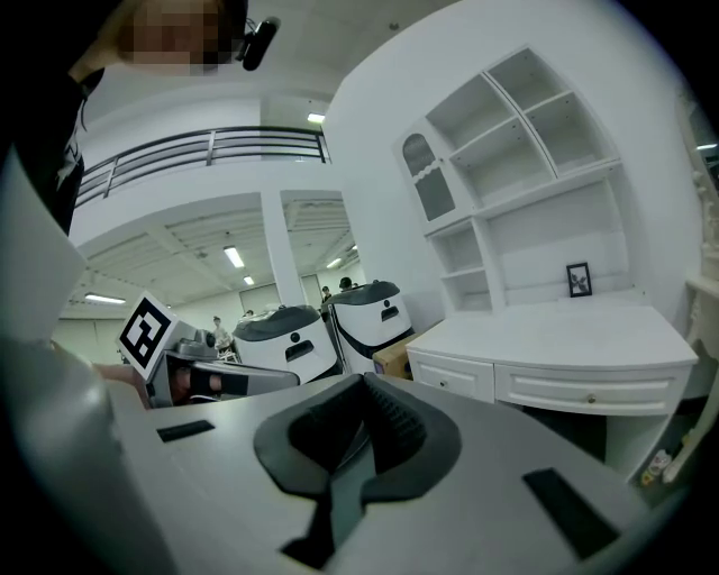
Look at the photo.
1. From the camera, how far is the point at (353, 231)?
(A) 2.10 meters
(B) 1.19 meters
(A)
2. Between the point at (270, 320) and the point at (226, 185), which is further from where the shot was taken?
(A) the point at (270, 320)
(B) the point at (226, 185)
(B)
3. In three-dimensional space, how far apart are the point at (270, 320) and the point at (353, 231)?
(A) 3.13 meters
(B) 1.60 meters
(C) 0.42 meters
(D) 0.81 meters
(B)
4. If I'm looking through this camera, how far away is the point at (447, 138)?
(A) 3.64 meters
(B) 0.80 meters
(C) 1.71 meters
(B)
5. What's the depth to the point at (287, 213)?
(A) 2.52 meters
(B) 1.20 meters
(C) 5.29 meters
(A)
